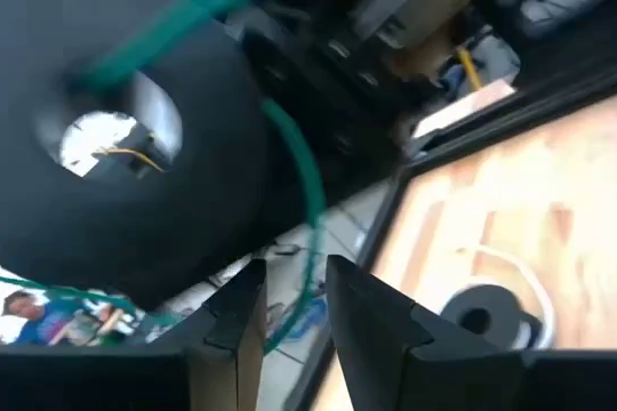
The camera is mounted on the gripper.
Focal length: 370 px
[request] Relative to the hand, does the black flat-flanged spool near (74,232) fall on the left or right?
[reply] Left, as far as I can tell.
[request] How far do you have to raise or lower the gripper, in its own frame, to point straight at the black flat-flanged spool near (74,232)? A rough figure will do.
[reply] Go 26 millimeters up.
